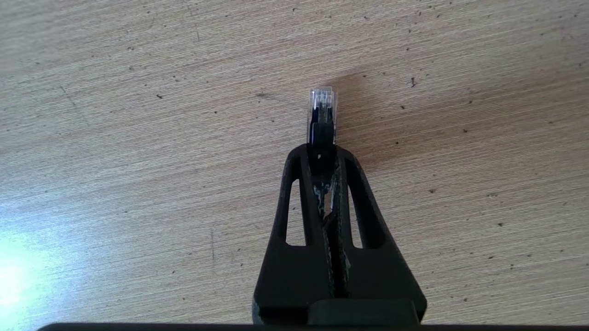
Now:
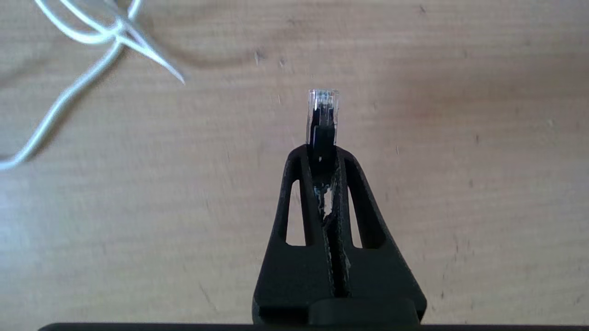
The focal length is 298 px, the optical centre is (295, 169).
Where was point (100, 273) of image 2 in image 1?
out of view
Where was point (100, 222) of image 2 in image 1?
out of view
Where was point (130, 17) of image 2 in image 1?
out of view
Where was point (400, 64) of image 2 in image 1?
out of view
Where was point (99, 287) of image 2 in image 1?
out of view
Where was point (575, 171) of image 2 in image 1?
out of view
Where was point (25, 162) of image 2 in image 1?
out of view
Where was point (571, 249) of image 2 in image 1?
out of view
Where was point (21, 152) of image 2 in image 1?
out of view
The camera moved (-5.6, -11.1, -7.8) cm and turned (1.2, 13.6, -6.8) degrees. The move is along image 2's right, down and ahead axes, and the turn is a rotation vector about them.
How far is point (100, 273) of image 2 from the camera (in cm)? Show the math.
In image 1: out of view, so can't triangulate
Depth: about 15.9 cm
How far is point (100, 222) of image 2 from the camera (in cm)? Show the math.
In image 1: out of view, so can't triangulate
Depth: about 15.5 cm
